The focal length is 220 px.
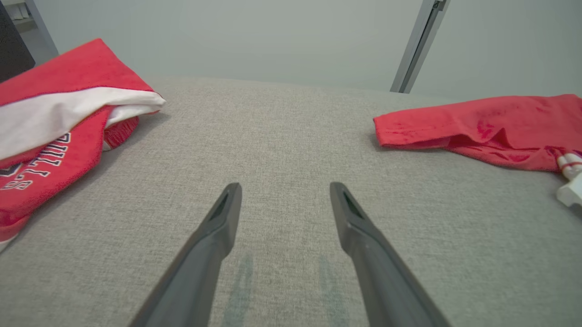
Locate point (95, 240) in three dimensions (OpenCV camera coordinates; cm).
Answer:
(-12.7, 5.5, 14.3)

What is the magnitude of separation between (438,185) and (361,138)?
83 millimetres

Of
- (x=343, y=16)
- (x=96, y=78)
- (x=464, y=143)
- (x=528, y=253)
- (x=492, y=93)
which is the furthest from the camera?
(x=492, y=93)

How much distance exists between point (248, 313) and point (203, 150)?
14.3 centimetres

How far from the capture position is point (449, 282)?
0.135 metres

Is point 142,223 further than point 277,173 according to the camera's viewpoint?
No

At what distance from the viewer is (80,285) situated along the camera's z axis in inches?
4.86

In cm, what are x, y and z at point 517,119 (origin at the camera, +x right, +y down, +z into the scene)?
(24.8, -4.0, 23.0)

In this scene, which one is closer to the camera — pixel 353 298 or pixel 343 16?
pixel 353 298

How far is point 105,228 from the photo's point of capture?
0.149 metres

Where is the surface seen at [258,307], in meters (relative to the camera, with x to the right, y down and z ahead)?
(-0.017, 0.083, 0.122)

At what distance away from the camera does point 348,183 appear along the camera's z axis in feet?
0.620

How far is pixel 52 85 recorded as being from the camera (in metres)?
0.172

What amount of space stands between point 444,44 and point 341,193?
0.665 metres

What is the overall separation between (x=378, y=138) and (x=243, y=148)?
0.131 m

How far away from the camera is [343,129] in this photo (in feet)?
0.825

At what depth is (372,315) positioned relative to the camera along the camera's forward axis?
62 millimetres

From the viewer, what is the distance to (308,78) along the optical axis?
0.611 m

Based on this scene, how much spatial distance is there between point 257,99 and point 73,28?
0.584 metres

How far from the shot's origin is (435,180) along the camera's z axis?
0.642 feet

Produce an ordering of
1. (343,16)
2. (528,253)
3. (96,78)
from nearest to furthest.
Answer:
1. (528,253)
2. (96,78)
3. (343,16)

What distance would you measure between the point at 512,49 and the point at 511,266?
2.267ft

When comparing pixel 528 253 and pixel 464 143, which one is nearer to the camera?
pixel 528 253
